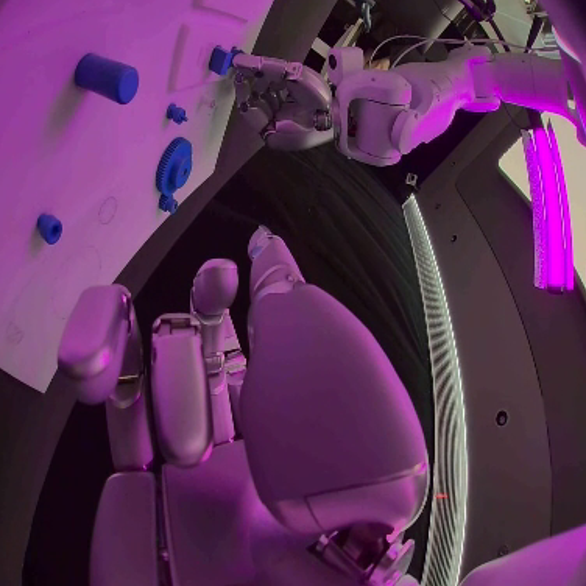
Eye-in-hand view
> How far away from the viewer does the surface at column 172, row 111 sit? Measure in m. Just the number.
0.15
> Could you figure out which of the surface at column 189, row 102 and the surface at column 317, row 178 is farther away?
surface at column 317, row 178
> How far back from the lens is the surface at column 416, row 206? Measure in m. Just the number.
2.63
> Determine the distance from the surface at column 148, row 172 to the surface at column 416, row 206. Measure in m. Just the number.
3.23
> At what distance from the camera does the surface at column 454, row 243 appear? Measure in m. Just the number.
1.82
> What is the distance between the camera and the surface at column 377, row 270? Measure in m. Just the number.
1.53
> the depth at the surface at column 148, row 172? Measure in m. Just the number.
0.18
